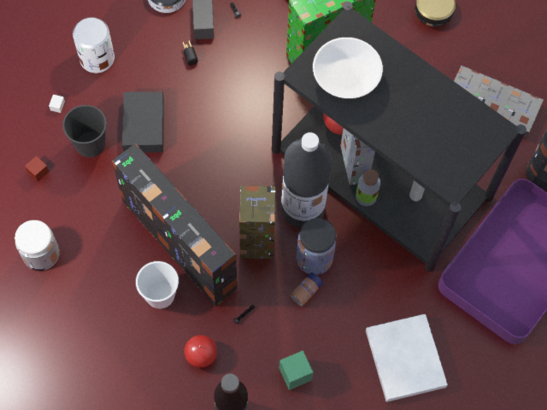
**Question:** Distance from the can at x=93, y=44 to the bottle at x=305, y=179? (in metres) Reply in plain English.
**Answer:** Approximately 0.56 metres.

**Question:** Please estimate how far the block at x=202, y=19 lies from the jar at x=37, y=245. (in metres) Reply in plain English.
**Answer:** It comes to 0.62 metres.

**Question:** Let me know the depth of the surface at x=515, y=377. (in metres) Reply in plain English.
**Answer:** The surface at x=515, y=377 sits about 2.20 metres away.

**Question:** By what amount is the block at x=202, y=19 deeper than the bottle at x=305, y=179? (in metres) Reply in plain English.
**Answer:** Estimated 0.35 metres.

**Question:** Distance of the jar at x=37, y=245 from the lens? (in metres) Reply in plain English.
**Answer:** The jar at x=37, y=245 sits about 2.18 metres away.

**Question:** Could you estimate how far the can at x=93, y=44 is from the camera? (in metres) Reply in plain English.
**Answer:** The can at x=93, y=44 sits about 2.34 metres away.

